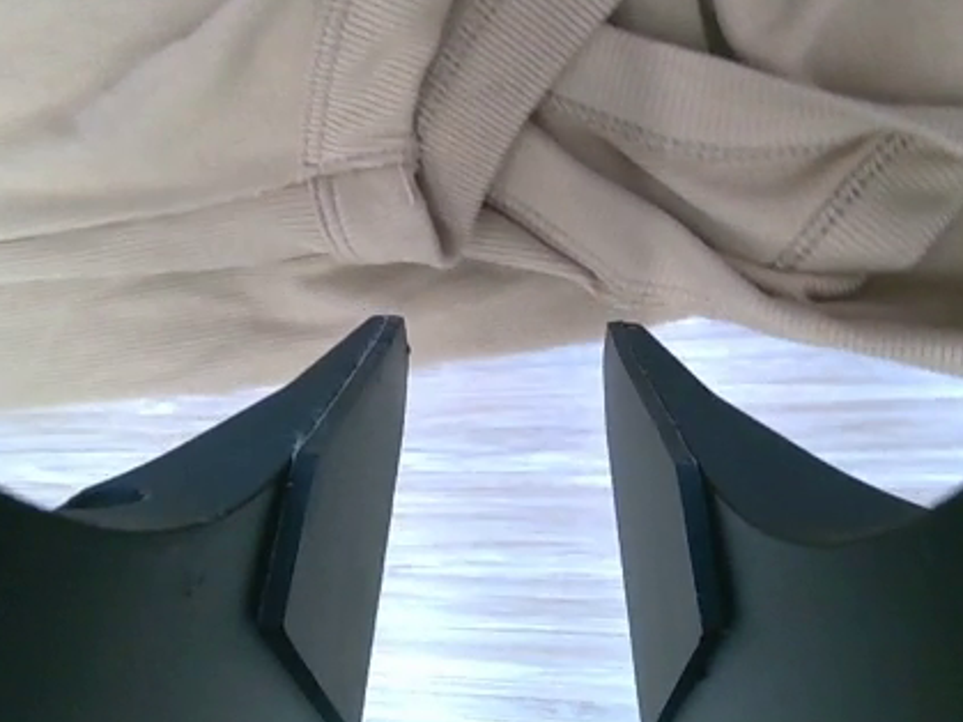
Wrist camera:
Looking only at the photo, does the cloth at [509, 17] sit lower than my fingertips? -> no
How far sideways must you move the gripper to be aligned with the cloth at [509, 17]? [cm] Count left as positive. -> -0.1
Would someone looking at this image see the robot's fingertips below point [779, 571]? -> no
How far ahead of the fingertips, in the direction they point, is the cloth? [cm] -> 7.6
